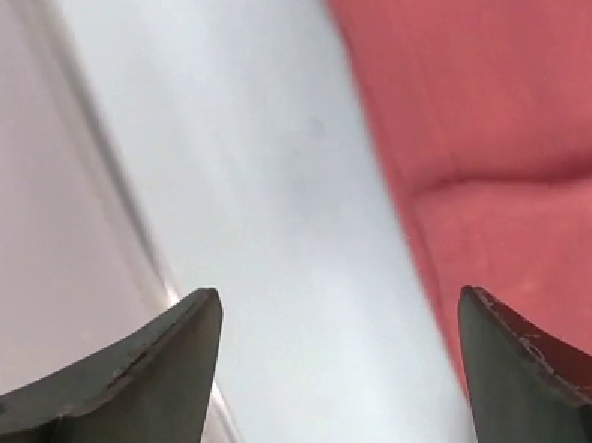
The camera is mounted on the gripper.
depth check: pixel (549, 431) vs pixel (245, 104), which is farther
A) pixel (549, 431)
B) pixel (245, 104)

B

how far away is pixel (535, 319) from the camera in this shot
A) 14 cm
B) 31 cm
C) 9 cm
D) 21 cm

D

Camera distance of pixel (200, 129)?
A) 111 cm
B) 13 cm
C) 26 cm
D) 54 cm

C

